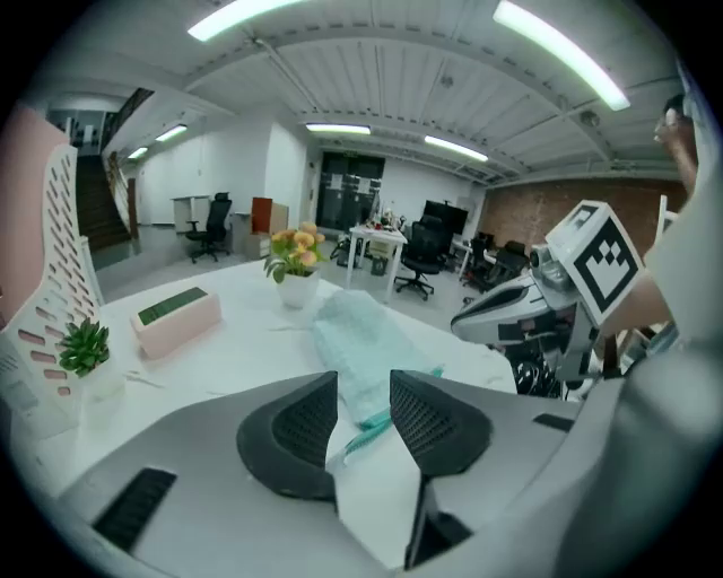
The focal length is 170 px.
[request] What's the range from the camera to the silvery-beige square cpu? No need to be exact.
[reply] Not visible.
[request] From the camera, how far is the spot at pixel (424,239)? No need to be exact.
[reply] 2.3 metres.
